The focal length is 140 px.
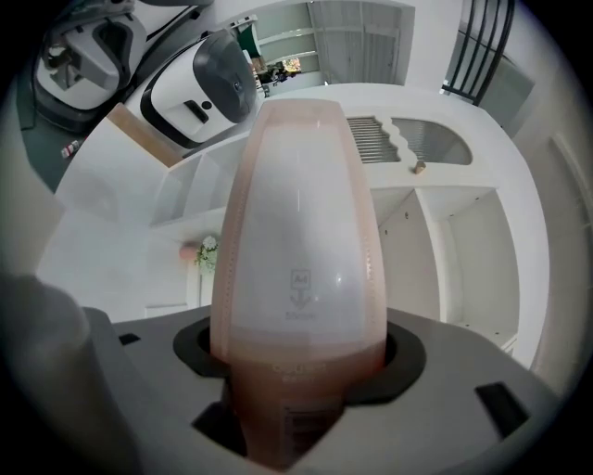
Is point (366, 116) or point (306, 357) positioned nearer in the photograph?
point (306, 357)

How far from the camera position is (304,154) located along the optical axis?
0.089 m

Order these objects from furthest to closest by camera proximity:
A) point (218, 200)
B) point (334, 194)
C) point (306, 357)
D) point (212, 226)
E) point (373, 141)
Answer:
1. point (218, 200)
2. point (212, 226)
3. point (373, 141)
4. point (334, 194)
5. point (306, 357)

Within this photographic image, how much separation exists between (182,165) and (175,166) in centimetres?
5.7

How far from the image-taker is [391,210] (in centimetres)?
30.8

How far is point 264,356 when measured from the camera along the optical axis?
61 mm

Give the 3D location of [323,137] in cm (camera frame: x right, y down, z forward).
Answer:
(2.0, -7.4, 9.3)

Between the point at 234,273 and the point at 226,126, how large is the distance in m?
0.977

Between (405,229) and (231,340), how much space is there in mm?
355

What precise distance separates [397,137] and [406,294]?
14.43 inches

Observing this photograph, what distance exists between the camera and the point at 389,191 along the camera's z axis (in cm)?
23.3

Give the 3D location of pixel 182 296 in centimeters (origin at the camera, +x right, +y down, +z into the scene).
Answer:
(-50.7, 26.9, 48.9)

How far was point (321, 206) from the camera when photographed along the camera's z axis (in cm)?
8.1

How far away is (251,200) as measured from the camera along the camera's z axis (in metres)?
0.083

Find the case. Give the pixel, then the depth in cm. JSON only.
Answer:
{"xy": [301, 242], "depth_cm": 7.7}

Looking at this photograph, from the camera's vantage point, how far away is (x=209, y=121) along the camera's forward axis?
0.577m

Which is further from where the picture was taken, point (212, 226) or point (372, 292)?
point (212, 226)

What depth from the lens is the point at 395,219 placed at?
31.3cm
